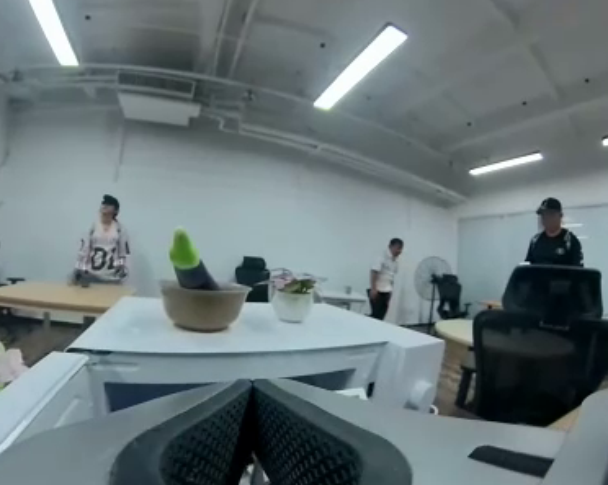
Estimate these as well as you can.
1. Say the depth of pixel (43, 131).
About 2.1 meters
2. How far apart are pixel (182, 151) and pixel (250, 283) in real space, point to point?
About 2.1 meters
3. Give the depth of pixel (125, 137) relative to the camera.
About 2.7 meters
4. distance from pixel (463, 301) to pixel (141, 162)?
About 6.5 meters
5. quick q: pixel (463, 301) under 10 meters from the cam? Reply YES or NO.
YES
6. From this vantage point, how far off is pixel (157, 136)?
About 2.9 meters
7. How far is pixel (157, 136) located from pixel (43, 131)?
About 1.7 meters
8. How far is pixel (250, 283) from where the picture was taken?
About 3.1 meters
